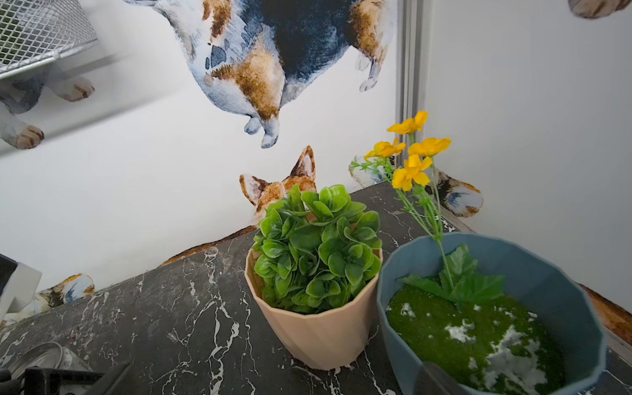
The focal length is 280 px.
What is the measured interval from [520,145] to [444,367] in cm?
28.4

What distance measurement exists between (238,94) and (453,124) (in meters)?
0.336

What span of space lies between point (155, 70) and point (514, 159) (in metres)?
0.493

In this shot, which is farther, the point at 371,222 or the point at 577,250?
the point at 577,250

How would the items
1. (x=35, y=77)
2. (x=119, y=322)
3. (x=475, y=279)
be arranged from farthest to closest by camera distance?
(x=119, y=322) > (x=35, y=77) > (x=475, y=279)

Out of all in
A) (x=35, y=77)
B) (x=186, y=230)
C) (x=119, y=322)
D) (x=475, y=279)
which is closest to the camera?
(x=475, y=279)

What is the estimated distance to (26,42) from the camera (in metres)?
0.230

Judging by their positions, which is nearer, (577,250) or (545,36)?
(545,36)

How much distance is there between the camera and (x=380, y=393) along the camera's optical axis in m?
0.289

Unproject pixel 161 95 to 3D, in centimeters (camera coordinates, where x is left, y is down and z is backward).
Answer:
(22.9, -14.0, -39.6)

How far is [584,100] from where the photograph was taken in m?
0.319

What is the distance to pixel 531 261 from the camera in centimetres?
25.0

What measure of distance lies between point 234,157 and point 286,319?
1.035 ft

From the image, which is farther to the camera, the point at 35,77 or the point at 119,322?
the point at 119,322

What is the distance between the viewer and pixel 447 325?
0.260m

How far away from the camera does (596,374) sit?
0.176 m

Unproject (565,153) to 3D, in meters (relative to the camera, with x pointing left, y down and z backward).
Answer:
(-0.263, -0.042, -0.347)

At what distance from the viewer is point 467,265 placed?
27.3 centimetres

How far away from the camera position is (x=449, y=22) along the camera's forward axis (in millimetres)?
428

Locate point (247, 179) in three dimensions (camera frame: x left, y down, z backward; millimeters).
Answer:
(128, -29, -506)

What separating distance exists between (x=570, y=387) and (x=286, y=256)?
19.6 centimetres

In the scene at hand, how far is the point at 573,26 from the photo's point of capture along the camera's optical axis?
12.23 inches

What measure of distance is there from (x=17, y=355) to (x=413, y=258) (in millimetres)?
599
